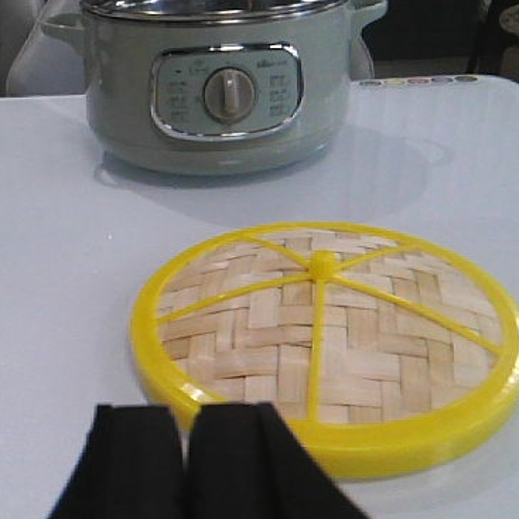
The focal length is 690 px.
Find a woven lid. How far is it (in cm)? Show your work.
Location: (382, 341)
Opposite edges: (149, 282), (516, 402)
Span in the image = √((516 - 149)² + (402 - 282)²) = 386 px
Real span ≈ 21.0 cm
Depth = focal length × real span / span in the image = 690 × 21.0 / 386 = 37.5 cm
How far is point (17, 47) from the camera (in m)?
1.377
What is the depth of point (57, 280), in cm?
48.1
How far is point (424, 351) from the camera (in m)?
0.347
